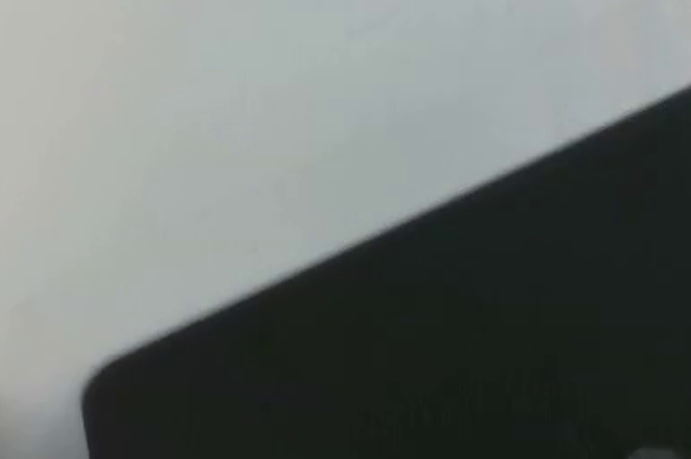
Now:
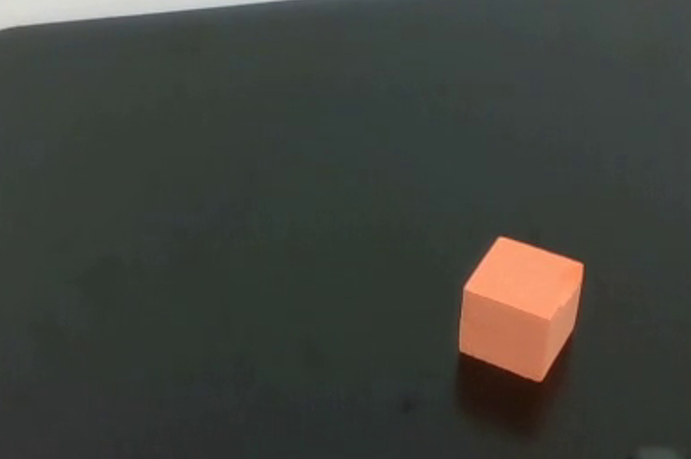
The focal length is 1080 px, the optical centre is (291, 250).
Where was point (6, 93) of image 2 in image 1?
[130, 435]
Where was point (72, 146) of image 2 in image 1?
out of view
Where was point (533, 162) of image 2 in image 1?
[596, 370]
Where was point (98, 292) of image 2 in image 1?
out of view
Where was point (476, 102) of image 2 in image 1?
[527, 318]
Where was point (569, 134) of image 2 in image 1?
[617, 329]
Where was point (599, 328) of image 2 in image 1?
out of view
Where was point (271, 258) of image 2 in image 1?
out of view
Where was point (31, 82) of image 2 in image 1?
[147, 417]
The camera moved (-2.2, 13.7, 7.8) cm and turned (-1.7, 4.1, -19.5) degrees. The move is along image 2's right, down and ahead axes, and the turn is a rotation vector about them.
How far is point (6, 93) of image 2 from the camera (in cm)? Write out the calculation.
In image 1: (130, 435)
Lens distortion: small
With the camera's turn undone = (130, 435) rotated by (1.7, -4.1, 19.5) degrees = (4, 327)
Parallax in y = 327 - 93 = 234 px
Pixels from centre = 327 - 250 = 77 px
Depth = (focal length × move down - pixels from centre × move ahead) / parallax = (1080 × 13.7 - 77 × 7.8) / 234 = (14796 - 600.6) / 234 = 14195.4 / 234 = 60.7 cm
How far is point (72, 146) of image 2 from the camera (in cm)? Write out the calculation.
In image 1: out of view, so can't triangulate
Depth ≈ 56.8 cm
